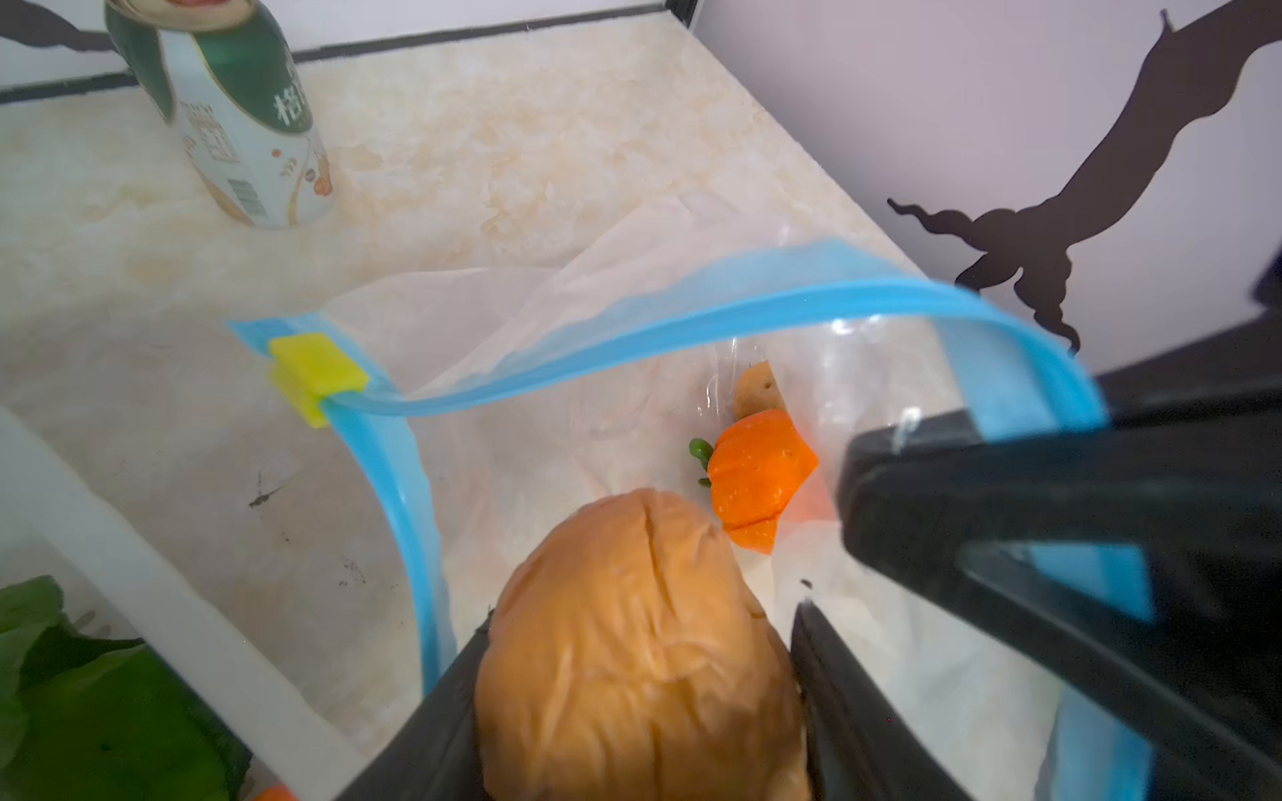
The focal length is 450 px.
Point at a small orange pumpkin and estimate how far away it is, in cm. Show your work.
Position in the image: (756, 470)
Edges: (714, 451), (793, 496)
Apparent size = sqrt((793 - 714)**2 + (496 - 451)**2) = 91 px
Actual size ~ 4.9 cm
Distance from the camera = focal length * actual size / apparent size = 450 * 4.9 / 91 = 24.2 cm
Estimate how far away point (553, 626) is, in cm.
6.7
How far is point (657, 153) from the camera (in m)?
0.435
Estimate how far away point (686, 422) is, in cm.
31.9
